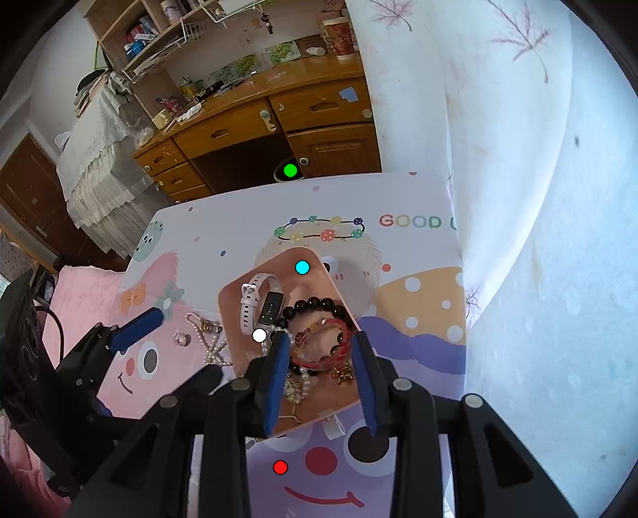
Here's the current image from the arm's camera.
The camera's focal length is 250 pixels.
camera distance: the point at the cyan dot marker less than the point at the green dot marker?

yep

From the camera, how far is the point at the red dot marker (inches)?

7.8

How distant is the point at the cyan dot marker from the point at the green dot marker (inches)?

40.5

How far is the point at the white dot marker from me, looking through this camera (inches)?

10.6

